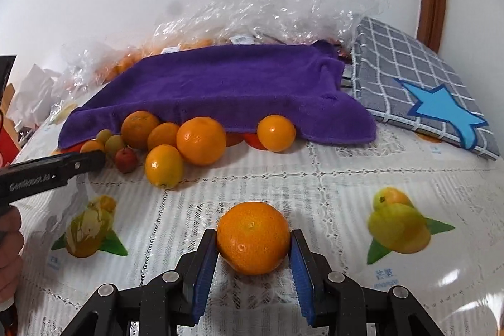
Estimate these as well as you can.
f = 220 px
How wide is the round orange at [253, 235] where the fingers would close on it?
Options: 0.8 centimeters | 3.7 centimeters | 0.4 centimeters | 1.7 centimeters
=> 3.7 centimeters
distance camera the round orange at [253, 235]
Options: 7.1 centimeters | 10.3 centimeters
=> 10.3 centimeters
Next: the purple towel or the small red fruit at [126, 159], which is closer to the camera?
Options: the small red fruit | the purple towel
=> the small red fruit
